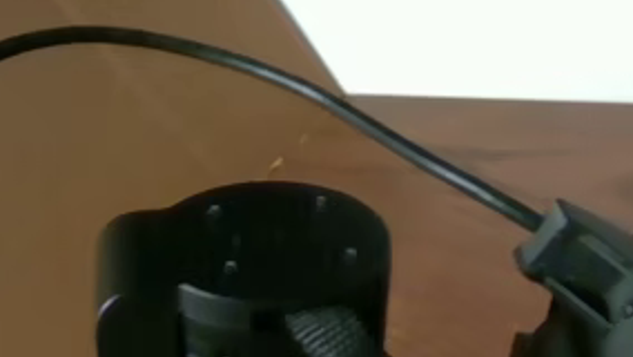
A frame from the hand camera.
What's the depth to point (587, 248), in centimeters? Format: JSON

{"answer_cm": 18.0}

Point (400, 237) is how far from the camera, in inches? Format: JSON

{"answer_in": 28.6}

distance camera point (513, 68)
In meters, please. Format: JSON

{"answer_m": 0.755}

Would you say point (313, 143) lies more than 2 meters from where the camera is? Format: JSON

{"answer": false}

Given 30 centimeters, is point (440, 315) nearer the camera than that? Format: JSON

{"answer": false}

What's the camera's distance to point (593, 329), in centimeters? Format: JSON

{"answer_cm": 17.8}

